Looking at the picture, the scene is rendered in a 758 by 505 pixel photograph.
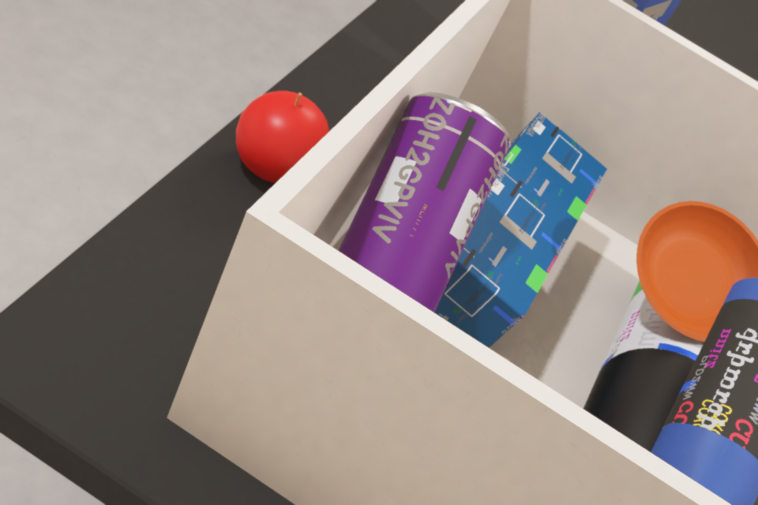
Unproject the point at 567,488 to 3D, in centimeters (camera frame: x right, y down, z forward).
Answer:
(8.7, 10.9, 48.9)

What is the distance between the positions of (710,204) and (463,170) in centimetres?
19.2

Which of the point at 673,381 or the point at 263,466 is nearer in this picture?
the point at 263,466

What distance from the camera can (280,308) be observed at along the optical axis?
1.665ft

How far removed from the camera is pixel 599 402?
0.635 m

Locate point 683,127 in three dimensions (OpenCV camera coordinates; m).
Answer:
(0.228, -0.094, 0.791)

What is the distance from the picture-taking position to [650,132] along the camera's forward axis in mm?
805

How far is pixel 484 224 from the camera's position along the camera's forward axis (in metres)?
0.681

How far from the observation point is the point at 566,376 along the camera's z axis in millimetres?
729

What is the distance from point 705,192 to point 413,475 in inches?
15.66

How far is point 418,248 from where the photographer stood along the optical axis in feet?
1.933

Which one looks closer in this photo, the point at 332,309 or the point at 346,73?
the point at 332,309

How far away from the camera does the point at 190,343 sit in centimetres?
63.7

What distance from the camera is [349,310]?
489 mm

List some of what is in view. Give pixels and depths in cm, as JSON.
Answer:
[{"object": "box", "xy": [519, 230], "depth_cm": 69.6}]

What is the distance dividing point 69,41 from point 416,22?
123.0 centimetres

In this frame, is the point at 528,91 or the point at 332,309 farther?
the point at 528,91

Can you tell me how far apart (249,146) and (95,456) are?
0.252 meters
